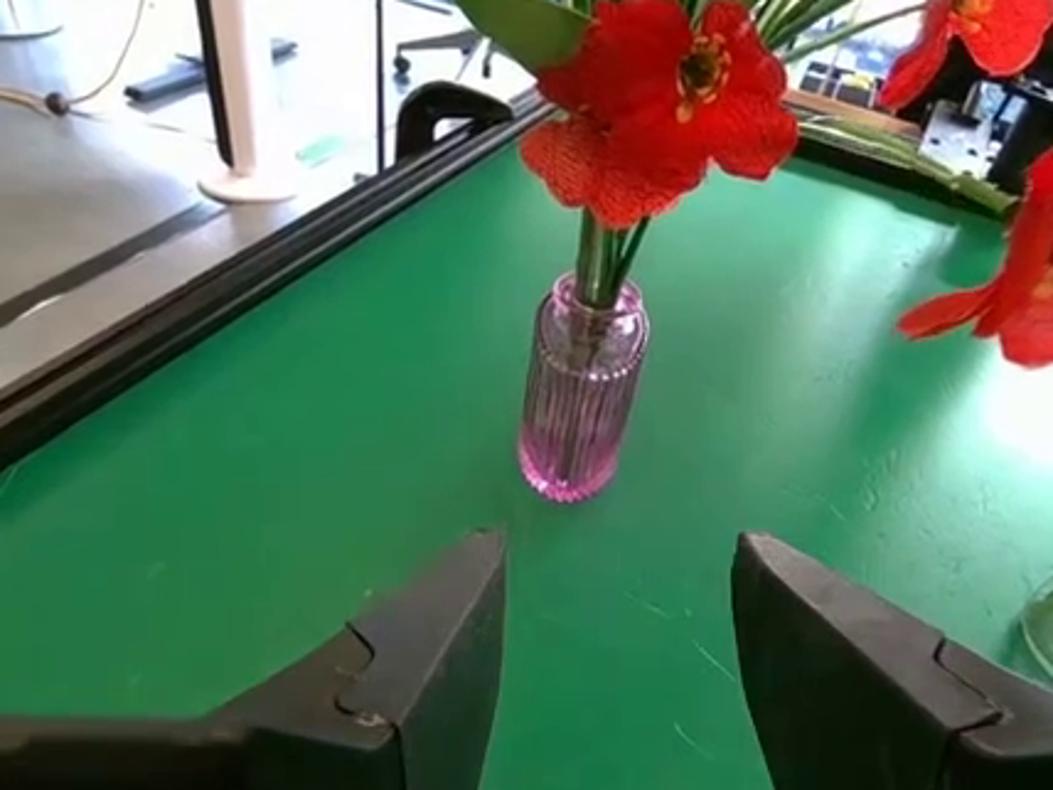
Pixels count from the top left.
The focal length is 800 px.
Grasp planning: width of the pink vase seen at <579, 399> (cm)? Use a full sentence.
Width-wise, the pink vase seen at <579, 399> comes in at 4.2 cm.
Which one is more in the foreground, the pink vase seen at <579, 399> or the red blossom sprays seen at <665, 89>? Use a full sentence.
In this photo, of the pink vase seen at <579, 399> and the red blossom sprays seen at <665, 89>, the one closer to the camera is the red blossom sprays.
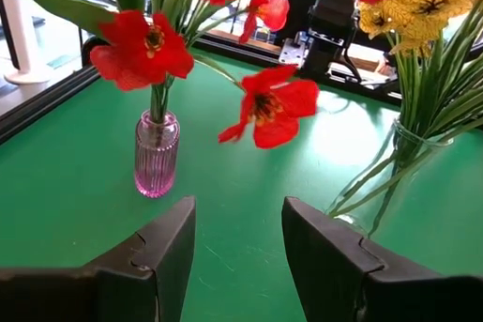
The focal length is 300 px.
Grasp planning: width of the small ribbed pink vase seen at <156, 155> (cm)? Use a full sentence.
Width-wise, the small ribbed pink vase seen at <156, 155> comes in at 4.1 cm.
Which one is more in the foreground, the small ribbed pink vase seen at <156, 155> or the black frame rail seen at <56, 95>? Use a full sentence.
In this photo, of the small ribbed pink vase seen at <156, 155> and the black frame rail seen at <56, 95>, the one closer to the camera is the small ribbed pink vase.
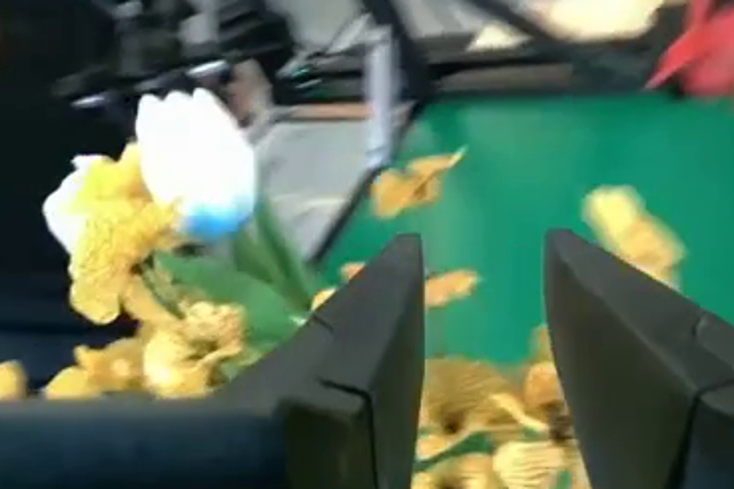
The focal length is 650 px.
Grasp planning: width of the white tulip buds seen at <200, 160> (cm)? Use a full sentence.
Width-wise, the white tulip buds seen at <200, 160> comes in at 3.5 cm.
